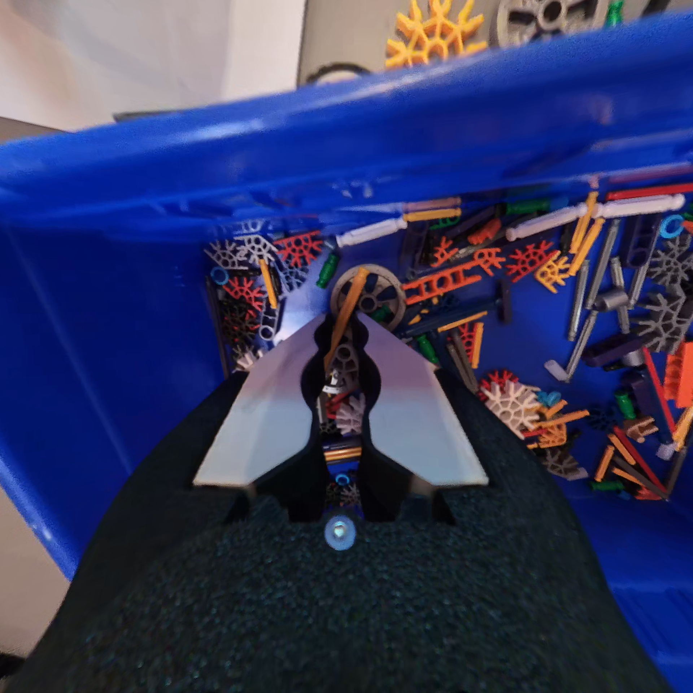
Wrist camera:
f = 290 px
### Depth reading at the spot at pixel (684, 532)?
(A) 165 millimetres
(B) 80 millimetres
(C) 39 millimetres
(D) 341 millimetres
A

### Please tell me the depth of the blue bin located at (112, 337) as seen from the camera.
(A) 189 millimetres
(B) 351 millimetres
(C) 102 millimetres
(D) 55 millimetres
C

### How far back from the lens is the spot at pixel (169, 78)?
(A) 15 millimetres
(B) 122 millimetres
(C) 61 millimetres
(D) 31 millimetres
B

